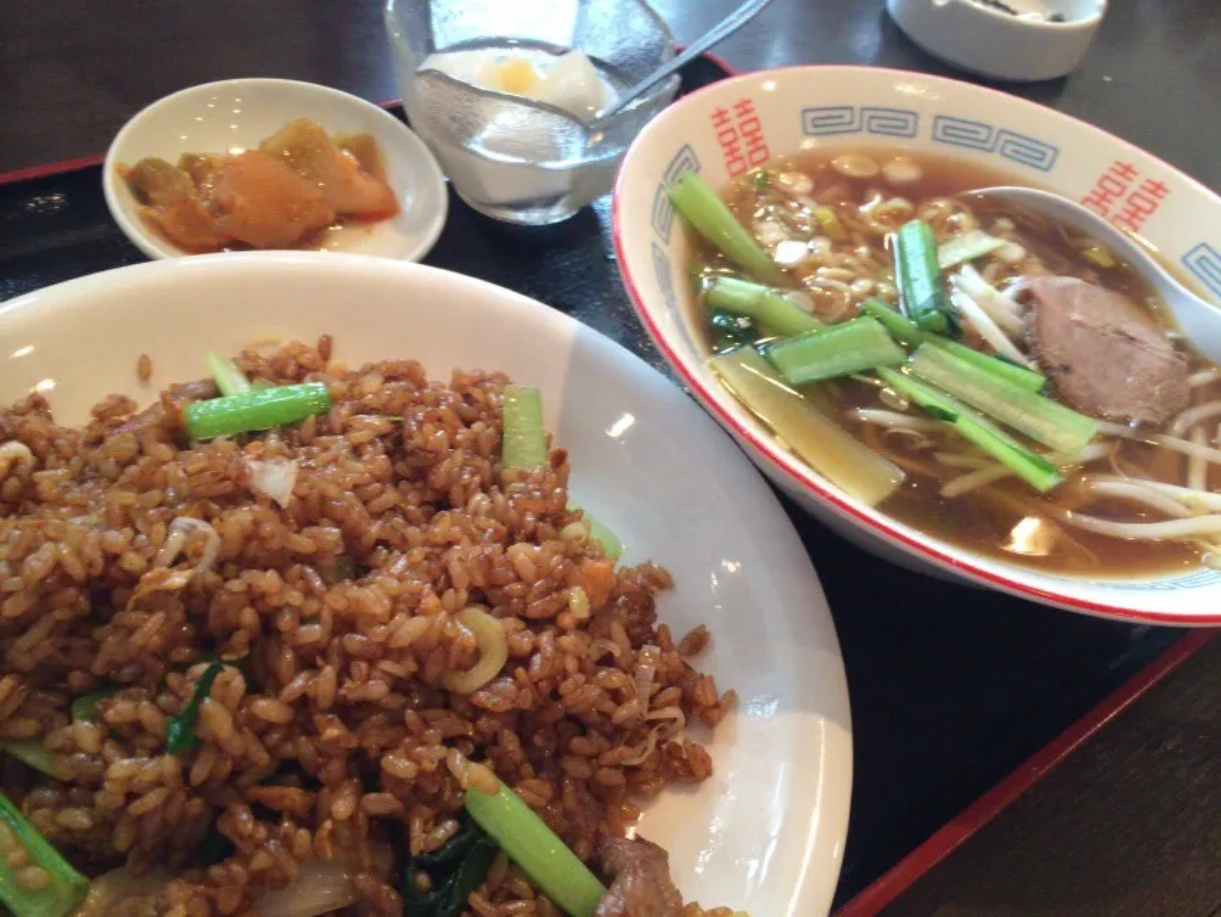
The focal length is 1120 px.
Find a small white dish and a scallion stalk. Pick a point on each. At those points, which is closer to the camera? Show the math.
Small white dish: at (257, 122), depth ≈ 36.7 cm
Scallion stalk: at (808, 428), depth ≈ 26.3 cm
Comparison: 26.3 < 36.7
Closer: scallion stalk
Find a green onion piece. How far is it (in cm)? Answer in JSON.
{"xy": [977, 431], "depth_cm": 26.6}
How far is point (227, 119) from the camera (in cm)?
36.2
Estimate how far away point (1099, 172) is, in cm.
32.6
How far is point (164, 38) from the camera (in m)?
0.405
